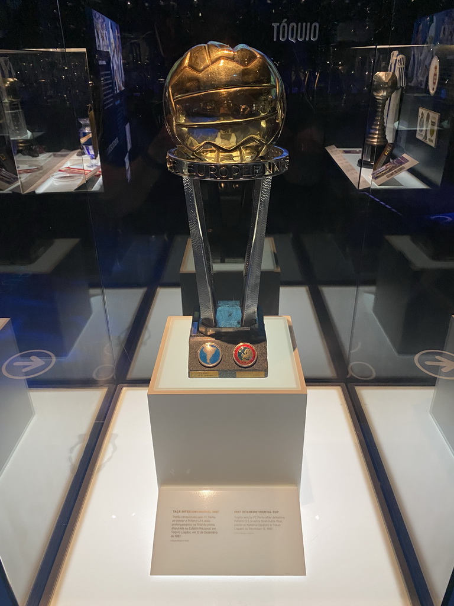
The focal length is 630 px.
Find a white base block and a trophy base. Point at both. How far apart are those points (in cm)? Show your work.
White base block: at (228, 461), depth ≈ 125.7 cm
Trophy base: at (227, 351), depth ≈ 122.7 cm
Gap in the image plane ≈ 22.4 cm
Depth gap = 125.7 − 122.7 = 3.0 cm
Distance = √(gap in the image plane² + depth gap²) = √(22.4² + 3.0²) = 22.6 cm
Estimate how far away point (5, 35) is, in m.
1.024
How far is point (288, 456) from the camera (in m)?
1.250
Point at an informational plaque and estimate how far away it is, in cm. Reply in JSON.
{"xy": [229, 532], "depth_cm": 119.3}
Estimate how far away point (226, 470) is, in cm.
126.7
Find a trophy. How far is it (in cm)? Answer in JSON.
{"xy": [222, 153], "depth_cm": 103.2}
